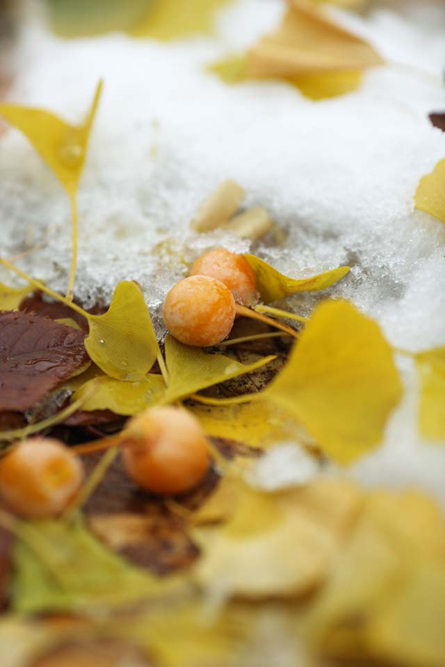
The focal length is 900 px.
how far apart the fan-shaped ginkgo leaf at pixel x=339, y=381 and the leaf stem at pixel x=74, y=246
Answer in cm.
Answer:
about 12.3 cm
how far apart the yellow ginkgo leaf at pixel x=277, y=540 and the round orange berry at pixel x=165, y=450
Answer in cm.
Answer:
about 4.0 cm
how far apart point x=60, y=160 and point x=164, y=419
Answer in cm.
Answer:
about 14.3 cm
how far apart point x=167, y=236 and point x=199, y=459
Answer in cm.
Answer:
about 13.1 cm
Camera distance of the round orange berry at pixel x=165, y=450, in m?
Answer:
about 0.244 m
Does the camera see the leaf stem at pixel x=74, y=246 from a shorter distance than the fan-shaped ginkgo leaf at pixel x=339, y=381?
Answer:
no
